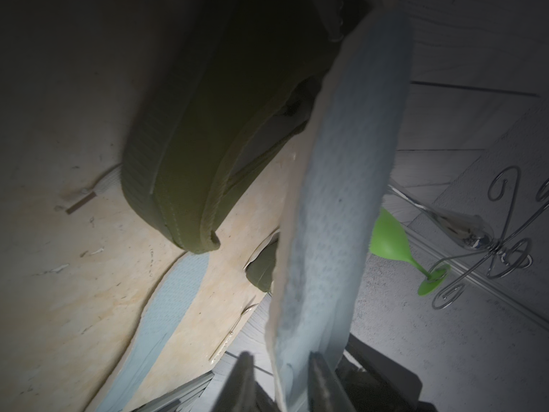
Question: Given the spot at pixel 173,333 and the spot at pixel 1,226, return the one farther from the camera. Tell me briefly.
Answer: It's the spot at pixel 173,333.

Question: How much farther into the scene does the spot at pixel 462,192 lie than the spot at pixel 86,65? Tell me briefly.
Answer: By about 730 mm.

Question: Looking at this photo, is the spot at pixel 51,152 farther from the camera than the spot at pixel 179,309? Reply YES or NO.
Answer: NO

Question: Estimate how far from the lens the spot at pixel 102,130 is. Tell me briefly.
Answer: Maybe 132 mm.

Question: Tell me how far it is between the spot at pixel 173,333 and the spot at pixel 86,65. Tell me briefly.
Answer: Roughly 346 mm in a straight line.

